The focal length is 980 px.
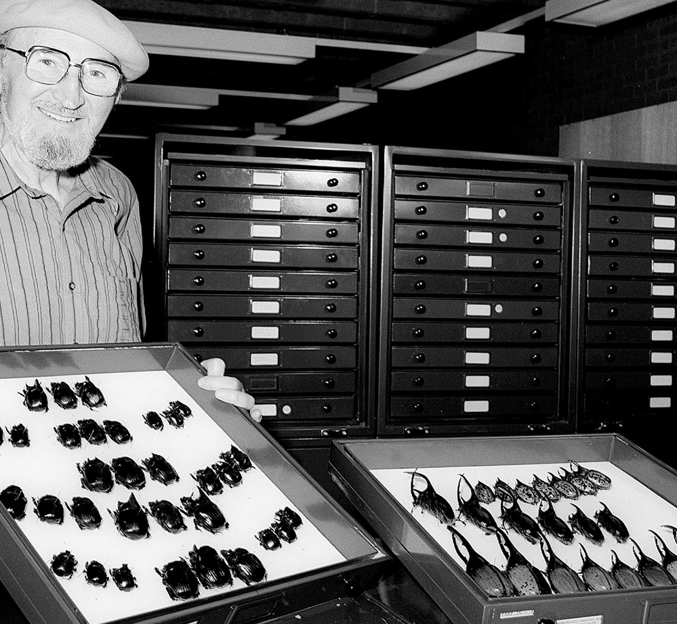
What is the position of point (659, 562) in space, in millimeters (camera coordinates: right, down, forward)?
(450, 351, 1433)

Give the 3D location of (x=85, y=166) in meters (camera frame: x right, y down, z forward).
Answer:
(-0.50, -0.29, 1.89)

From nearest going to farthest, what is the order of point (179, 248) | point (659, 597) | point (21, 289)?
1. point (659, 597)
2. point (21, 289)
3. point (179, 248)

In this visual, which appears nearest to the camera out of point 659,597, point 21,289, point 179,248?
point 659,597

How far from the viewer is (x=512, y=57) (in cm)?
774

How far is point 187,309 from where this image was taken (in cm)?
308

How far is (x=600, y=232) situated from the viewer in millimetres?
3512

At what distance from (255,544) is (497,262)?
227 centimetres

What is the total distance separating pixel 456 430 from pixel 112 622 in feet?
8.17

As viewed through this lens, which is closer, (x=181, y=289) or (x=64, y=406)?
(x=64, y=406)

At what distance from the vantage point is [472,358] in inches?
134

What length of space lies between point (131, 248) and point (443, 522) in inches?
33.2

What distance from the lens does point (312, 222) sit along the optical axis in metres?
3.17

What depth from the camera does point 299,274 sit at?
3.17m

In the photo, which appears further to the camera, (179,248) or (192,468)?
(179,248)

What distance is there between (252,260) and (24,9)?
1.54 m

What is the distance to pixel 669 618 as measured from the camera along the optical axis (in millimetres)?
1300

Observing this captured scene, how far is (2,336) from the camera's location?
5.50 ft

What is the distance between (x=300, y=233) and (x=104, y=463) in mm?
1945

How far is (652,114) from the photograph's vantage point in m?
4.13

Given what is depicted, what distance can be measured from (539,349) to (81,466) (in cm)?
246

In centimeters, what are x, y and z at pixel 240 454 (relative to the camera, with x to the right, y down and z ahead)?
(-14, 20, 140)

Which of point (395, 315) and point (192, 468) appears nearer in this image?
point (192, 468)
